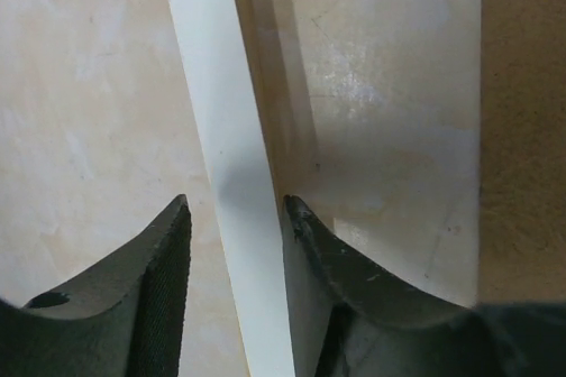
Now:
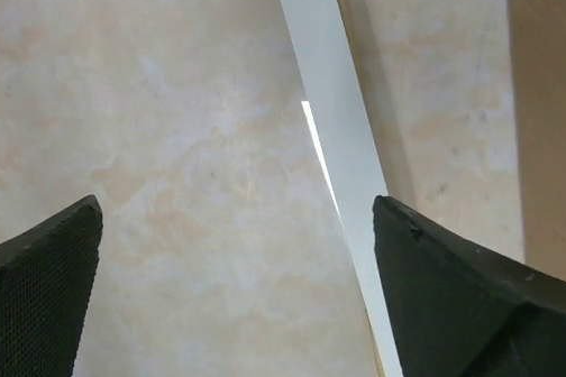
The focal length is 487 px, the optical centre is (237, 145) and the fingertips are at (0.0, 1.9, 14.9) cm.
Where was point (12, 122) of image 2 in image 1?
out of view
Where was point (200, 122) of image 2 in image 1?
[120, 221]
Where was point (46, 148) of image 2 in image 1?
[6, 196]
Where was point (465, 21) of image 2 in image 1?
[415, 208]
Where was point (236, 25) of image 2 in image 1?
[146, 124]
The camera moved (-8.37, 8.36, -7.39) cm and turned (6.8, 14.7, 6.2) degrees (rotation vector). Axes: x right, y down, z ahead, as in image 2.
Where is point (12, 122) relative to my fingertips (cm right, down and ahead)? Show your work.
Same point in image 1: out of view, so can't triangulate
Depth by eye ≈ 33.6 cm
Right of the camera = (x − centre x) × depth / focal length = (12 − 237) × 33.6 / 487 = -15.5 cm
Down from the camera = (y − centre y) × depth / focal length = (122 − 145) × 33.6 / 487 = -1.6 cm
Offset = (right, down, depth) − fingertips = (-15.5, -1.6, 33.6) − (0.0, 1.9, 14.9) = (-15.5, -3.5, 18.7) cm
Would closing now pinch that exact spot? no
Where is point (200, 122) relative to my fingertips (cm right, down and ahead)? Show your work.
Same point in image 1: (120, 221)
Lens distortion: small
Corrected for the turn = (120, 221) rotated by (-6.8, -14.7, -6.2) degrees = (-16, 314)
Disparity in x = -16 − 200 = -216 px
Pixels from centre = -16 − 237 = -253 px
Depth = (focal length × move right − pixels from centre × move ahead) / disparity = (487 × (-8.37) − (-253) × (-7.39)) / (-216) = (-4076.19 − 1869.67) / (-216) = -5945.86 / (-216) = 27.5 cm
Right of the camera = (x − centre x) × depth / focal length = (200 − 237) × 27.5 / 487 = -2.1 cm
Down from the camera = (y − centre y) × depth / focal length = (122 − 145) × 27.5 / 487 = -1.3 cm
Offset = (right, down, depth) − fingertips = (-2.1, -1.3, 27.5) − (0.0, 1.9, 14.9) = (-2.1, -3.2, 12.6) cm
Would closing now pinch that exact spot? no
